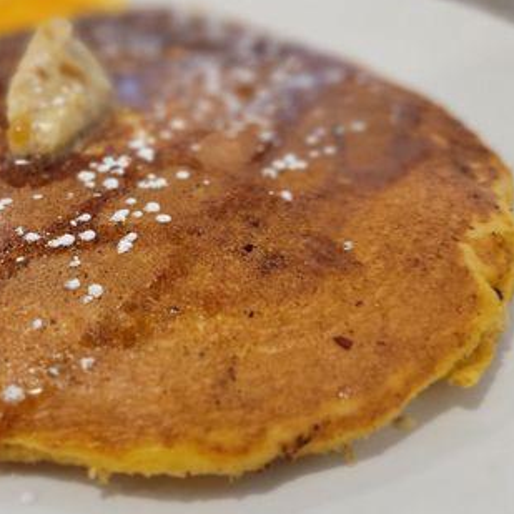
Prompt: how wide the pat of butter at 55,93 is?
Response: 1.0 inches

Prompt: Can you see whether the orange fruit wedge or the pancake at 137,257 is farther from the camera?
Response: the orange fruit wedge

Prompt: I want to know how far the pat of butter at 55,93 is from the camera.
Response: 13.0 inches

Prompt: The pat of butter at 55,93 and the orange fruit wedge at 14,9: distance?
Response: 4.3 inches

